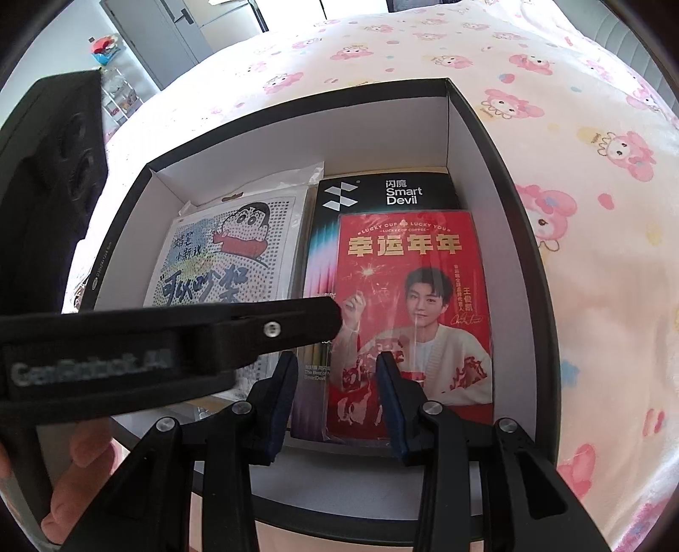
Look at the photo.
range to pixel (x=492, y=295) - 0.123 m.
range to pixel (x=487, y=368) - 0.117 m.
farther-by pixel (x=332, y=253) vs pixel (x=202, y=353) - 0.100 m.
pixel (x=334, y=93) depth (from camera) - 0.149 m.
